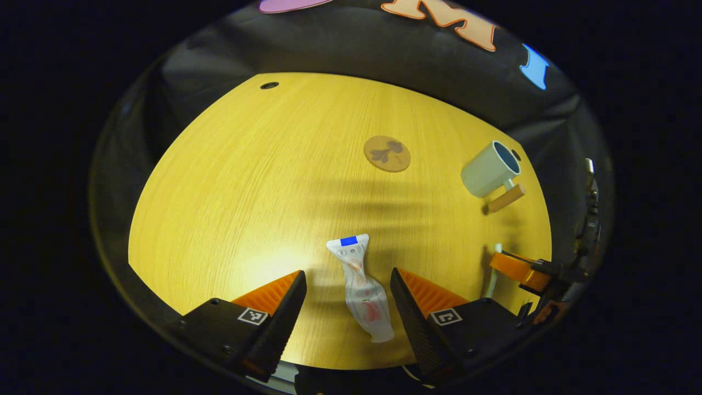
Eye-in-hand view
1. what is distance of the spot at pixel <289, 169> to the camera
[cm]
About 24.3 centimetres.
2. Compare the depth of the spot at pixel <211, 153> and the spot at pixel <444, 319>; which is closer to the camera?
I'd say the spot at pixel <444, 319>.
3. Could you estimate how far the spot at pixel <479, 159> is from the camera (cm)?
That's 24.5 centimetres.
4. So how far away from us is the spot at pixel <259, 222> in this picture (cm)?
I'd estimate 20.1 centimetres.
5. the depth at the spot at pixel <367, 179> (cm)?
About 26.2 centimetres from the camera.
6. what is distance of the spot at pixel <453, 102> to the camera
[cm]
The depth is 45.7 centimetres.
